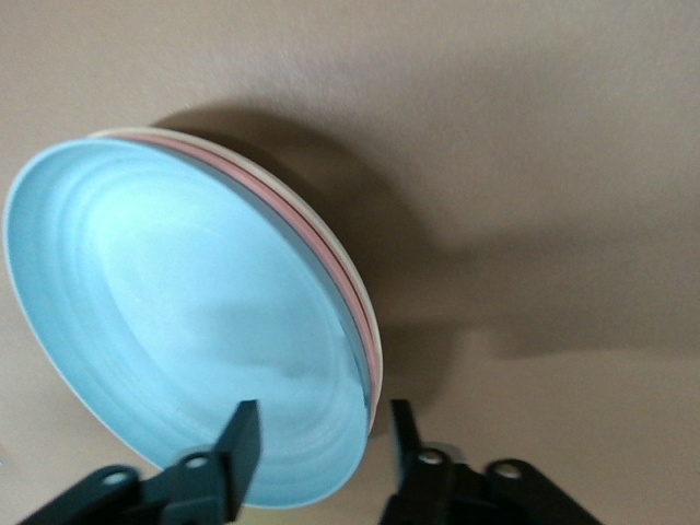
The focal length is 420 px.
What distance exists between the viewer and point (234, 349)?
20.9 cm

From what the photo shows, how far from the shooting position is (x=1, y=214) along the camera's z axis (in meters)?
0.23

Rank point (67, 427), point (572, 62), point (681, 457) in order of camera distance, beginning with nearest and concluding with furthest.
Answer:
point (572, 62), point (681, 457), point (67, 427)

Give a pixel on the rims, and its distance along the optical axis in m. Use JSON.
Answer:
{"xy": [324, 439], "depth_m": 0.198}

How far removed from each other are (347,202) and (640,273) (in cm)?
11.7

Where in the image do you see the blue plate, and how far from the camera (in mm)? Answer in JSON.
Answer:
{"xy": [186, 317], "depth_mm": 210}

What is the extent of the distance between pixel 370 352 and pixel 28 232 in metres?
0.16

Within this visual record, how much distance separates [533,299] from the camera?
0.18 m

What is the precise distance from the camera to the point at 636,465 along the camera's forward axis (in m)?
0.20

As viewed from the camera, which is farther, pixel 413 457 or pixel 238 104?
pixel 238 104

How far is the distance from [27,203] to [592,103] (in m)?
0.22

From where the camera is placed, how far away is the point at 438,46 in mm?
146

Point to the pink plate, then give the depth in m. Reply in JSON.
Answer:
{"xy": [328, 258], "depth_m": 0.149}

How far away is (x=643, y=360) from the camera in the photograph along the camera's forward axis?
0.567 ft

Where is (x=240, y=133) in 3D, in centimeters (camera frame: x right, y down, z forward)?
(-4.8, -5.6, 18.1)

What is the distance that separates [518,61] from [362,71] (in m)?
0.05

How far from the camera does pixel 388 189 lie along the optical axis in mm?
173

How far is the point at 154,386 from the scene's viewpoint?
234 millimetres

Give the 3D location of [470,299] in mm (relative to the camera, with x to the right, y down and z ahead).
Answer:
(52, 15, 186)

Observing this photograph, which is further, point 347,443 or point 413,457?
point 347,443
